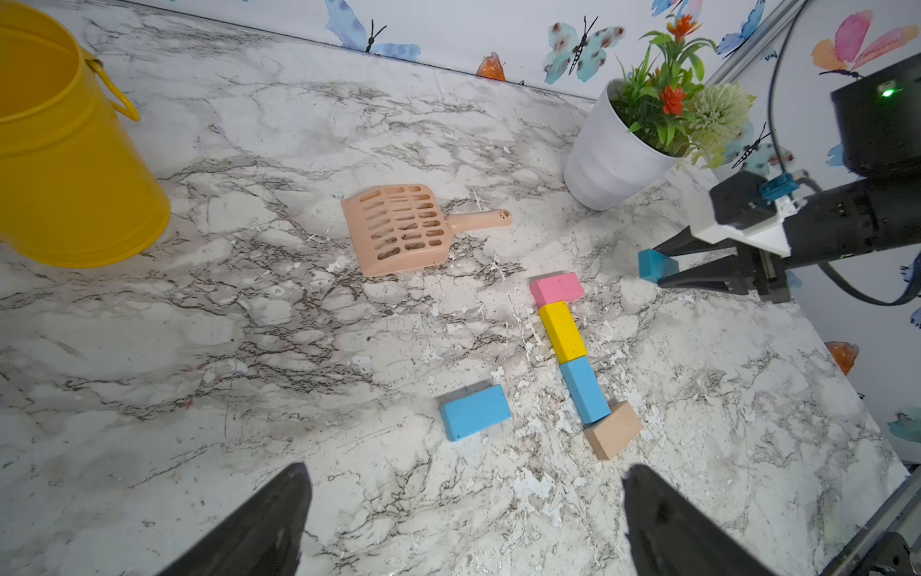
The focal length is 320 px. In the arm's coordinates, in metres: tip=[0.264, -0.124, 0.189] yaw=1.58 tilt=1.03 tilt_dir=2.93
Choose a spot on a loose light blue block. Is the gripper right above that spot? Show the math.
Loose light blue block: pixel (475, 411)
Going straight down, the gripper lands at: (381, 486)
Error right in the picture ≈ 0.071 m
Error up in the picture ≈ 0.052 m
Picture right, in the arm's axes = (cos(yaw), sin(yaw)) = (cos(1.58), sin(1.58)) = (-0.009, 1.000)
Picture up, in the arm's axes = (-sin(yaw), cos(yaw)) = (-1.000, -0.009)
Move = error right * picture right + error up * picture up = 0.071 * (-0.009, 1.000) + 0.052 * (-1.000, -0.009) = (-0.053, 0.071) m
Goal = tip + move = (0.264, -0.124) + (-0.053, 0.071) = (0.211, -0.053) m
Length of the move = sqrt((-0.053)^2 + 0.071^2) = 0.089 m
Lined up (within 0.02 m)? 0.089 >= 0.02, so no
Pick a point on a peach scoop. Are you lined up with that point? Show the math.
Peach scoop: pixel (399, 230)
Going straight down, the gripper lands at: (381, 486)
Error right in the picture ≈ -0.012 m (as if seen from straight overhead; perspective puts the point's pixel right of the landing spot)
Error up in the picture ≈ 0.204 m
Picture right, in the arm's axes = (cos(yaw), sin(yaw)) = (cos(1.58), sin(1.58)) = (-0.009, 1.000)
Picture up, in the arm's axes = (-sin(yaw), cos(yaw)) = (-1.000, -0.009)
Move = error right * picture right + error up * picture up = -0.012 * (-0.009, 1.000) + 0.204 * (-1.000, -0.009) = (-0.204, -0.014) m
Goal = tip + move = (0.264, -0.124) + (-0.204, -0.014) = (0.060, -0.138) m
Length of the move = sqrt((-0.204)^2 + (-0.014)^2) = 0.204 m
Lined up (within 0.02 m)? 0.204 >= 0.02, so no
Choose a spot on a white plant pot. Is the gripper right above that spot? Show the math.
White plant pot: pixel (608, 160)
Going straight down, the gripper lands at: (381, 486)
Error right in the picture ≈ 0.228 m
Error up in the picture ≈ 0.333 m
Picture right, in the arm's axes = (cos(yaw), sin(yaw)) = (cos(1.58), sin(1.58)) = (-0.009, 1.000)
Picture up, in the arm's axes = (-sin(yaw), cos(yaw)) = (-1.000, -0.009)
Move = error right * picture right + error up * picture up = 0.228 * (-0.009, 1.000) + 0.333 * (-1.000, -0.009) = (-0.335, 0.225) m
Goal = tip + move = (0.264, -0.124) + (-0.335, 0.225) = (-0.071, 0.101) m
Length of the move = sqrt((-0.335)^2 + 0.225^2) = 0.404 m
Lined up (within 0.02 m)? 0.404 >= 0.02, so no
